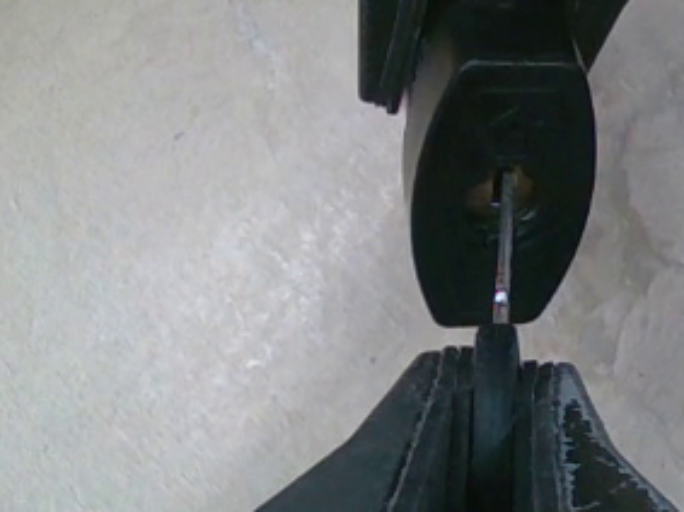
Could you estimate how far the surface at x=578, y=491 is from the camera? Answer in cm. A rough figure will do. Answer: That's 9 cm.
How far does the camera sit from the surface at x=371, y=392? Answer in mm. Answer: 255 mm from the camera.
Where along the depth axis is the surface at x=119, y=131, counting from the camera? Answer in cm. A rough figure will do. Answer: Depth: 29 cm.
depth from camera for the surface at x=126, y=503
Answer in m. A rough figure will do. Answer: 0.26 m or so.
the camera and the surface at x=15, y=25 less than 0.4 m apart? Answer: yep
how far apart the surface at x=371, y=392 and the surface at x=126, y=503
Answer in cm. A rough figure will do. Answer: Roughly 6 cm.
